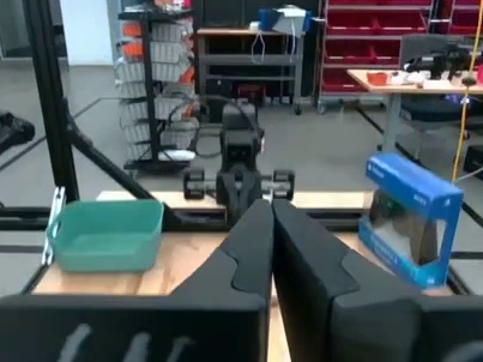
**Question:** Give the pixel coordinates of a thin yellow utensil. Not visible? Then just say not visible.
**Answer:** not visible

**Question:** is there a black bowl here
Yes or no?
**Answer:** No.

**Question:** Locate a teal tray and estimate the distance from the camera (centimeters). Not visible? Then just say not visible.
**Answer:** (104, 234), 77.7 cm

